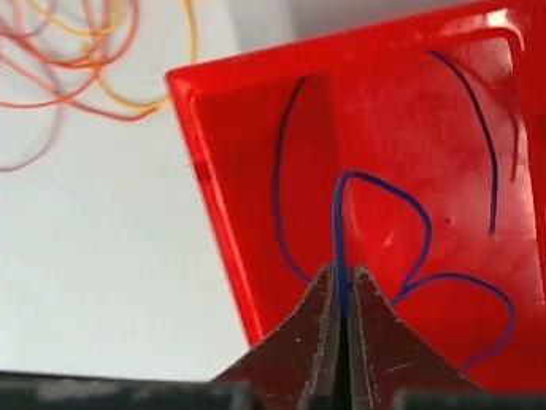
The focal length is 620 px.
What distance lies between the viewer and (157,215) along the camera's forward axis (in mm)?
344

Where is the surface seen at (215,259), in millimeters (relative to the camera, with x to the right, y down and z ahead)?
(-30, 29, 335)

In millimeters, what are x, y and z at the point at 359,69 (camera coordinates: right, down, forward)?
(36, -55, 252)

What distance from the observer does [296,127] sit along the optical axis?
9.91 inches

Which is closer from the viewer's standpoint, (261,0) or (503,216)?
(503,216)

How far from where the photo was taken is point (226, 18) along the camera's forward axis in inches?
10.96

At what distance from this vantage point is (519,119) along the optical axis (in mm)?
226

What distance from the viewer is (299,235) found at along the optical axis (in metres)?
0.249

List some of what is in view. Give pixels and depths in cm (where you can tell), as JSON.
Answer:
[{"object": "thin blue cable", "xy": [426, 221]}, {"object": "red tray", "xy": [216, 172], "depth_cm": 21.2}]

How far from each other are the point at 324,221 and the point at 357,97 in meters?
0.054

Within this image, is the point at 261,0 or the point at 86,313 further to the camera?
the point at 86,313

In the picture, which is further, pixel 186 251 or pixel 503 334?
pixel 186 251

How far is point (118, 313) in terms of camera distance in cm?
39.2

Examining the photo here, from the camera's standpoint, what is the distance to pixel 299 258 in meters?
0.249

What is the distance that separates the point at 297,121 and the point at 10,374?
0.342 meters

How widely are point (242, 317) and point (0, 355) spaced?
1.027 feet

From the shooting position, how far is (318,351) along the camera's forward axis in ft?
0.300

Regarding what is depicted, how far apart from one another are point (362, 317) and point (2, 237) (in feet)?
1.202
